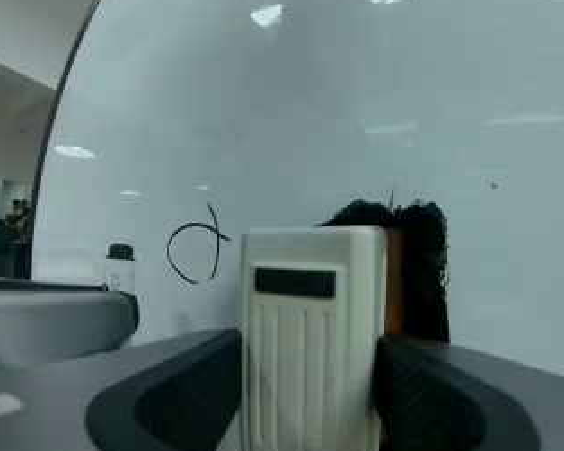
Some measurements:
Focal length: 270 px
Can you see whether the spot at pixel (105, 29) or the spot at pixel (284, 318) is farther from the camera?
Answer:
The spot at pixel (105, 29)
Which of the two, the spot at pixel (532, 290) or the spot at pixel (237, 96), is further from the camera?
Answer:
The spot at pixel (237, 96)
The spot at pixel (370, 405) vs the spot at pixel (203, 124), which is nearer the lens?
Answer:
The spot at pixel (370, 405)
